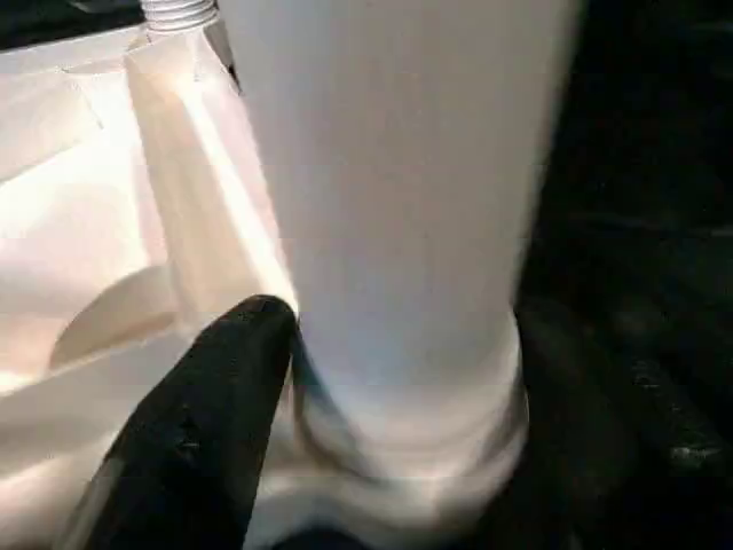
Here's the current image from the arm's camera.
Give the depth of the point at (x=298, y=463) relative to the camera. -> 95 mm
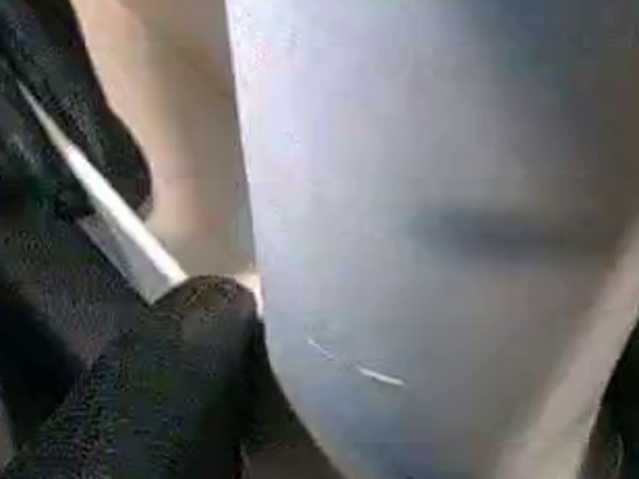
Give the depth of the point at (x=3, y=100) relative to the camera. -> 189 mm
